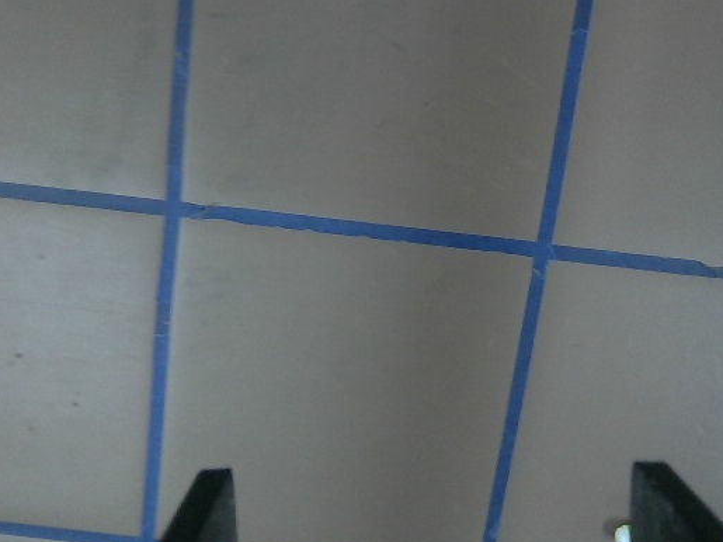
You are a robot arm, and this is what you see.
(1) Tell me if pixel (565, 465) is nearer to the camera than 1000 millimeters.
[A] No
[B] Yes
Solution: B
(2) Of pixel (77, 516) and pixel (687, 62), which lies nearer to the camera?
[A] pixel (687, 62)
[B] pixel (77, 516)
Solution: A
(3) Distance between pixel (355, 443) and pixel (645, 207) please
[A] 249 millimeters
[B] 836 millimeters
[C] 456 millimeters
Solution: A
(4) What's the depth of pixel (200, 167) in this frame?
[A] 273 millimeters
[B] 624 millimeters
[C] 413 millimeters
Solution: C
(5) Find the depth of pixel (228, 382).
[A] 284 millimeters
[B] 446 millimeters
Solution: B
